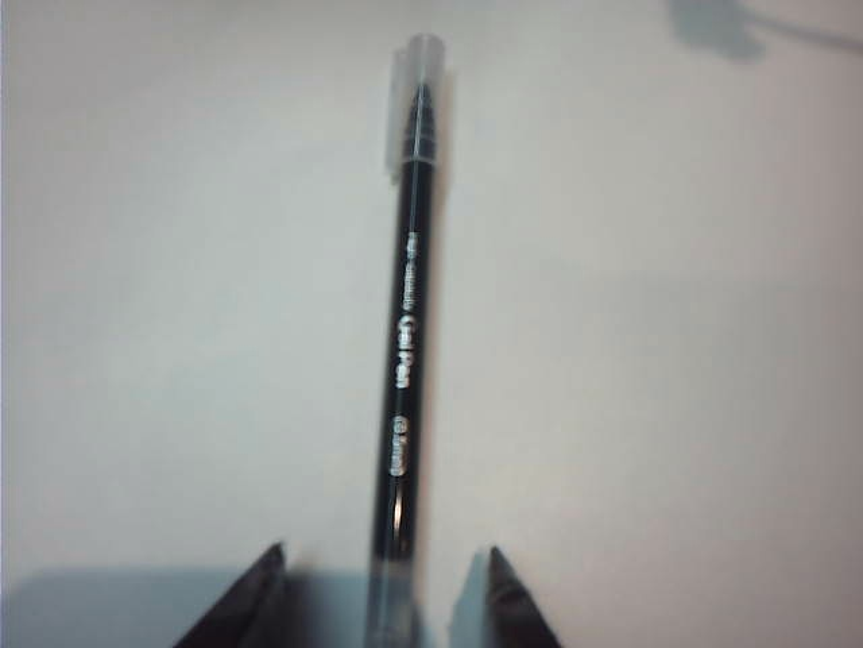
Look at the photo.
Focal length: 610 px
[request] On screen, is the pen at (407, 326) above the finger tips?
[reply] yes
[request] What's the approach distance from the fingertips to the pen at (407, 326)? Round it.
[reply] 4 cm
